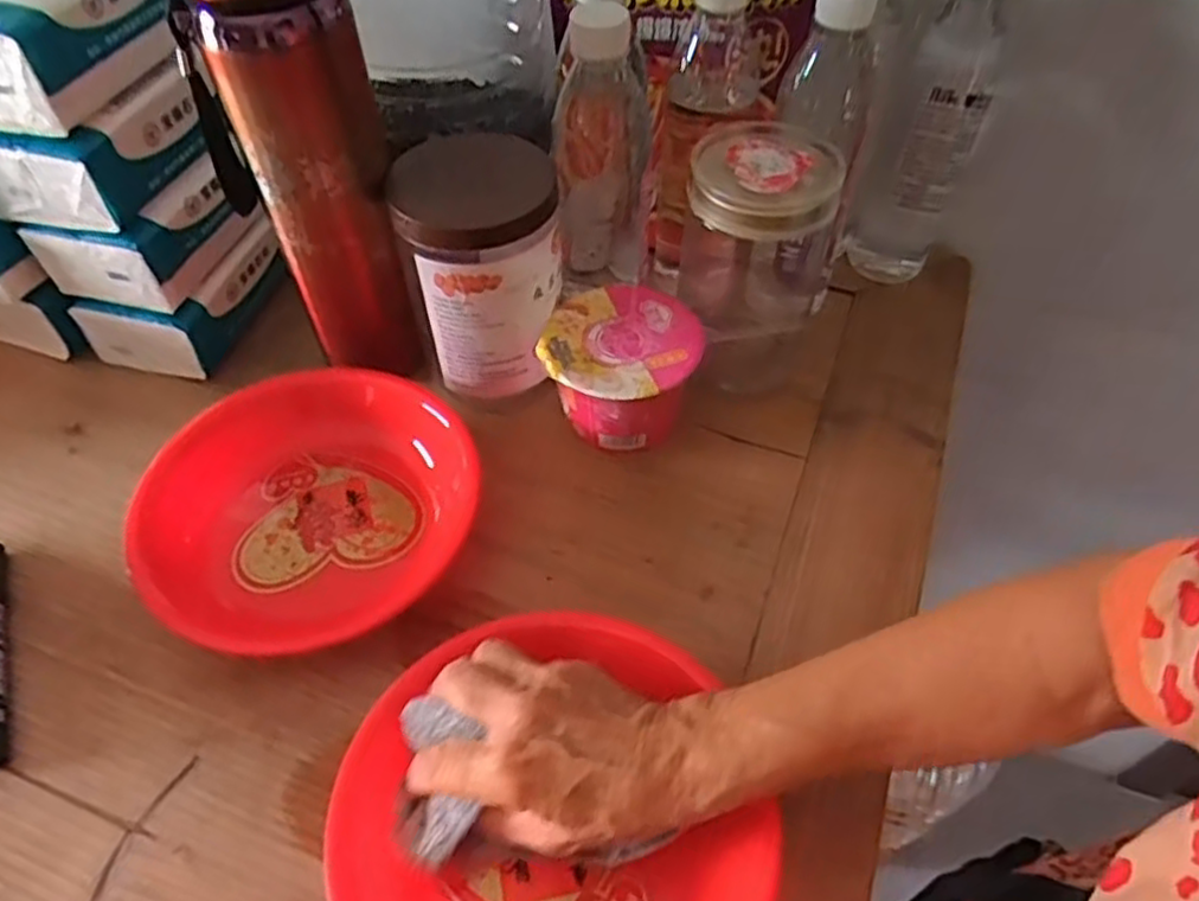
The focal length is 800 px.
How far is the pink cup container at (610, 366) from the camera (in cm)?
51.6
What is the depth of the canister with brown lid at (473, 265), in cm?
50.7
